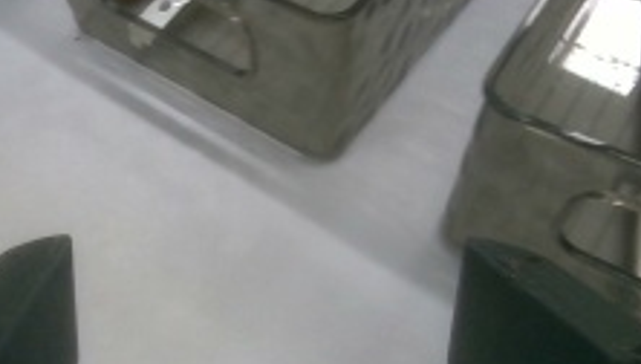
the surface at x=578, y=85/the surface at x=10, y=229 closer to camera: the surface at x=10, y=229
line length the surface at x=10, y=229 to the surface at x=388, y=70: 0.165 metres
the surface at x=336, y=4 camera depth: 0.309 metres
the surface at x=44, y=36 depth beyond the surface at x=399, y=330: 0.076 metres
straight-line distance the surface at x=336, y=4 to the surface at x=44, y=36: 0.143 metres
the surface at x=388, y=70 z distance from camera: 0.259 metres
